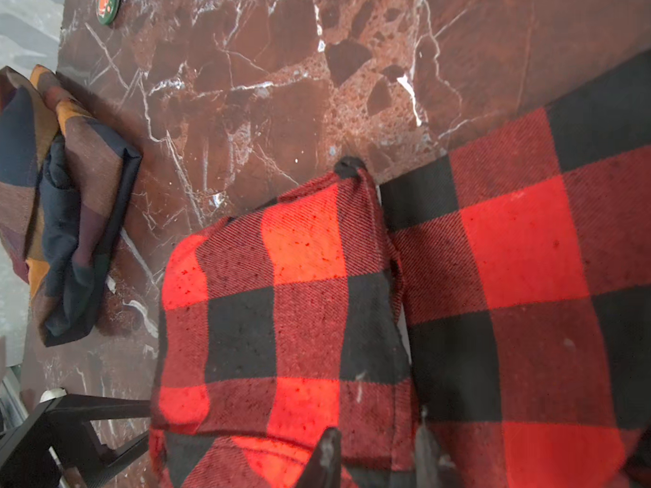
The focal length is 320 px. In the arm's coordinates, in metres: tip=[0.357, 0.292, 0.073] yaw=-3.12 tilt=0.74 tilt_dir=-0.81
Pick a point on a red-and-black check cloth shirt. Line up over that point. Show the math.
Red-and-black check cloth shirt: pixel (618, 246)
Where the gripper would land: (416, 404)
Offset right in the image ≈ 0.066 m
Offset up in the image ≈ 0.055 m
Image right, in the arm's axes = (cos(yaw), sin(yaw)) = (cos(-3.12), sin(-3.12)) = (-1.000, -0.022)
Image up, in the arm's axes = (-sin(yaw), cos(yaw)) = (0.022, -1.000)
Move = offset right × image right + offset up × image up = 0.066 × (-1.000, -0.022) + 0.055 × (0.022, -1.000) = (-0.065, -0.056) m
Target = tip + move = (0.357, 0.292) + (-0.065, -0.056) = (0.292, 0.236) m
Length of the move = √((-0.065)² + (-0.056)²) = 0.086 m
Lined up before the move (within 0.02 m)? 0.086 ≥ 0.02, so no
